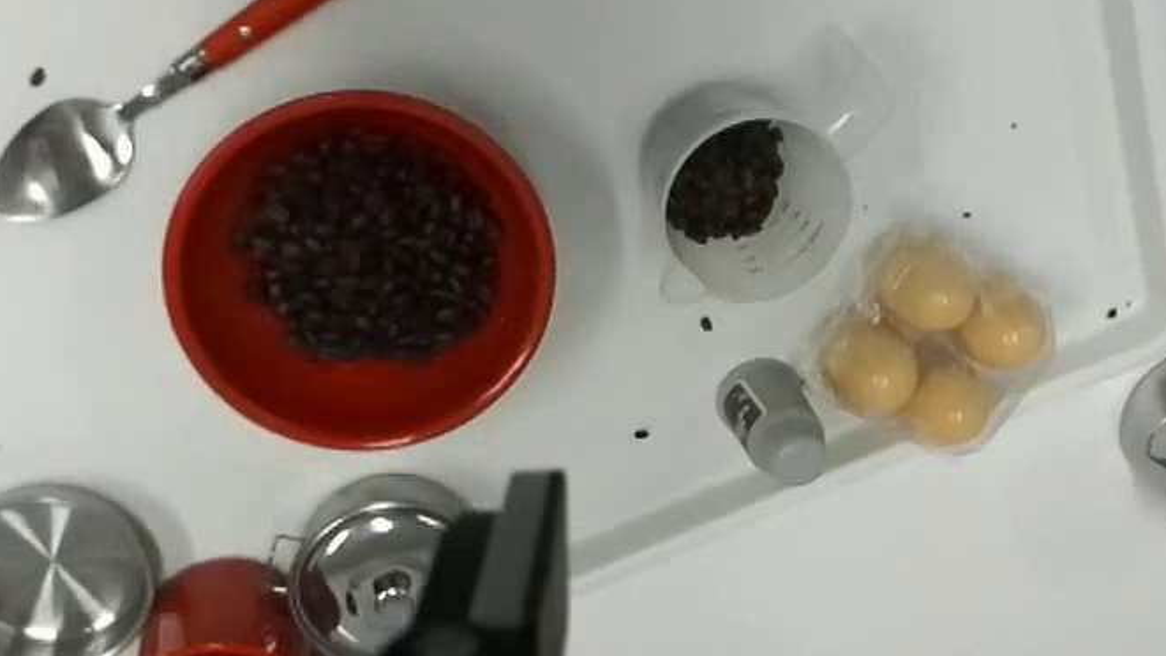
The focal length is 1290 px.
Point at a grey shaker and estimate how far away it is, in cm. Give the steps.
Location: (771, 424)
Edge pixels: (740, 366), (814, 476)
Apparent size = √((814 − 740)² + (476 − 366)²) = 133 px
Physical size ≈ 7.1 cm
Distance from the camera = focal length × physical size / apparent size = 1290 × 7.1 / 133 = 68.9 cm
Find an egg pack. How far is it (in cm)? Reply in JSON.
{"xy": [937, 341], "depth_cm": 67.1}
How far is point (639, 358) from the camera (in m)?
0.66
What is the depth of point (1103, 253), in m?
0.69
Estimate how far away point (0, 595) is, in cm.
63.9
